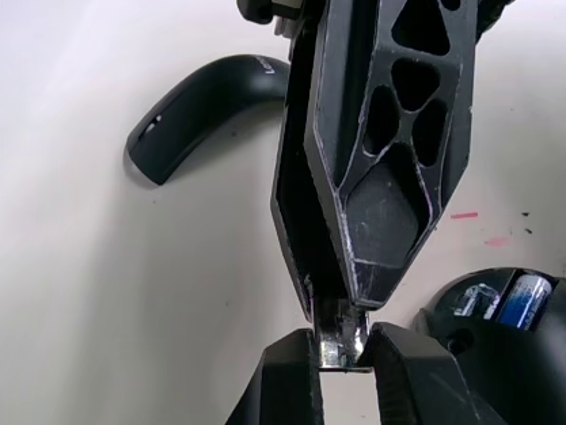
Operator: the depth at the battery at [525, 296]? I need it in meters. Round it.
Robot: Roughly 0.18 meters from the viewpoint.
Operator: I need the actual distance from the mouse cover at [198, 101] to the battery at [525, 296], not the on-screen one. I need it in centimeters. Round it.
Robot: About 21 centimeters, straight-line.
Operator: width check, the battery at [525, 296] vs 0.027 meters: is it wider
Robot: No
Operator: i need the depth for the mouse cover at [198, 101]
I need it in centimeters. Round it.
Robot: It's 29 centimeters away.
